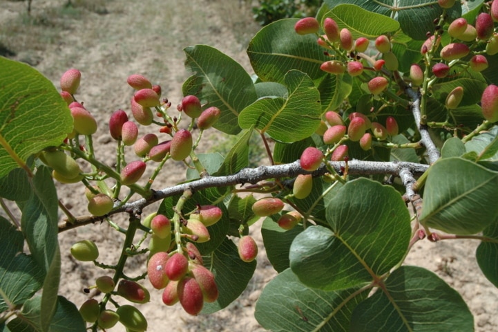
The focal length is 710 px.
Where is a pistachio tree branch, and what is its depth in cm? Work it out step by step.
Location: (255, 179)
Edges: (59, 226), (426, 165)
Span in pixels = √((426 − 59)² + (226 − 165)²) = 372 px
Physical span ≈ 21.5 cm
Distance = focal length × physical span ÷ span in pixels = 710 × 21.5 ÷ 372 = 41.0 cm
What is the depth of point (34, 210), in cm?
34.2
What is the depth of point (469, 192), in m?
0.306
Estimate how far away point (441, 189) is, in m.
0.313
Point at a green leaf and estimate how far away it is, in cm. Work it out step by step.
Location: (353, 238)
Edges: (302, 281), (401, 199)
Span in pixels = √((401 − 302)² + (281 − 199)²) = 129 px
Physical span ≈ 6.1 cm
Distance = focal length × physical span ÷ span in pixels = 710 × 6.1 ÷ 129 = 33.6 cm
